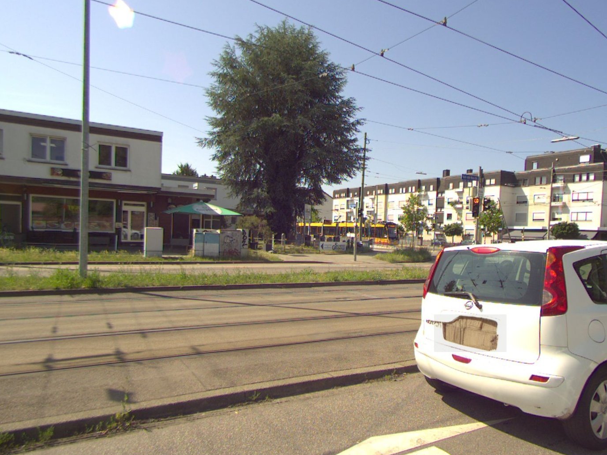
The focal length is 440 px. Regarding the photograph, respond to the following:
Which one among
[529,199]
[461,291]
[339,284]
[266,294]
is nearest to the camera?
[461,291]

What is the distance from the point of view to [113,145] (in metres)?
27.7

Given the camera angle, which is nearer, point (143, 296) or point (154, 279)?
point (143, 296)

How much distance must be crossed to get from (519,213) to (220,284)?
71333 millimetres

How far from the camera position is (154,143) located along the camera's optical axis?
88.4 ft

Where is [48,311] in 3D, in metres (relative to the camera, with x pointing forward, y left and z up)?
(7.37, 4.29, -1.36)

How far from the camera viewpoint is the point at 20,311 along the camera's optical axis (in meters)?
7.23

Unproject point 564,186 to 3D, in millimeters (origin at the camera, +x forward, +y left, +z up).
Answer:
(65039, -39389, 5909)

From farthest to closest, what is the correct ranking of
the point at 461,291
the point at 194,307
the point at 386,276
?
1. the point at 386,276
2. the point at 194,307
3. the point at 461,291

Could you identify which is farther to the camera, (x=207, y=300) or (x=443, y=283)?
(x=207, y=300)

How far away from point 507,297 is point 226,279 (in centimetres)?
881

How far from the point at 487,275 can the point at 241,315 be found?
181 inches

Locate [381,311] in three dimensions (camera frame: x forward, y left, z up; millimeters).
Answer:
(8363, -1518, -1580)

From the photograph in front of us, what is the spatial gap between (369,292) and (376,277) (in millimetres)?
2678

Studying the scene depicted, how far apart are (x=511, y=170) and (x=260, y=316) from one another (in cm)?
7524

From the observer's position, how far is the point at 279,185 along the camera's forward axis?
37.4 metres

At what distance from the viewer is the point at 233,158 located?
37.8 metres

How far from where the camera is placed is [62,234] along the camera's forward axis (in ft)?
84.6

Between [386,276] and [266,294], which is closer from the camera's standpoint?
[266,294]

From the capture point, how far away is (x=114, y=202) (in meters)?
27.7

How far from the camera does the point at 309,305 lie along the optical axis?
867cm

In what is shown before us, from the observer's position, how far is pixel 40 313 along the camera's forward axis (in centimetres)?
719

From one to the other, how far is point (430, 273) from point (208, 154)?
1435 inches
